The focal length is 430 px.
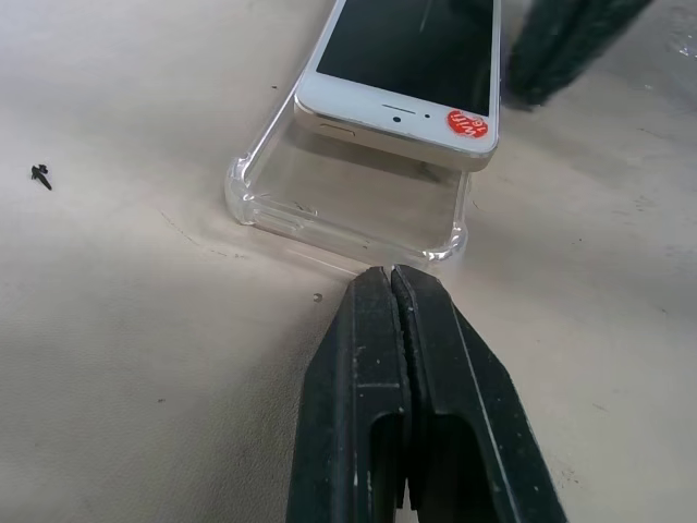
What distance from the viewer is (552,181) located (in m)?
0.13

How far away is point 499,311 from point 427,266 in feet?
0.07

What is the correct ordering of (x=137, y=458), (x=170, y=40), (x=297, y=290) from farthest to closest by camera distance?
1. (x=170, y=40)
2. (x=297, y=290)
3. (x=137, y=458)

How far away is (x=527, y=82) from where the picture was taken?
14.0 cm

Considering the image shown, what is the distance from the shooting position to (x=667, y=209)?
0.13 metres

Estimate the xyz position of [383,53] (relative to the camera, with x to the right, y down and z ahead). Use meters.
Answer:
(0.010, -0.060, 0.123)

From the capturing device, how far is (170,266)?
10.0 centimetres

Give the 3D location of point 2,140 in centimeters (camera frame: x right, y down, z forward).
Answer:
(-9.3, -3.3, 11.3)

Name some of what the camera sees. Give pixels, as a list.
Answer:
- clear plastic phone case (346,203)
- white smartphone (413,68)

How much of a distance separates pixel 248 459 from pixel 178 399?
19 mm

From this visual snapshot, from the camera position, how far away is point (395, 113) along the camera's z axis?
0.364 ft

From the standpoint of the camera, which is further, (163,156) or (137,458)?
(163,156)

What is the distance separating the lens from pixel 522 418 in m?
0.06

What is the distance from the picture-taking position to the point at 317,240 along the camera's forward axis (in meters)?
0.11

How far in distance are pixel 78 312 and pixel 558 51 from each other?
151mm

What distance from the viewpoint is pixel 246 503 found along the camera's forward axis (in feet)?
0.26

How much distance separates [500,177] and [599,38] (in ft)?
0.17

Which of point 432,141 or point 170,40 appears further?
point 170,40
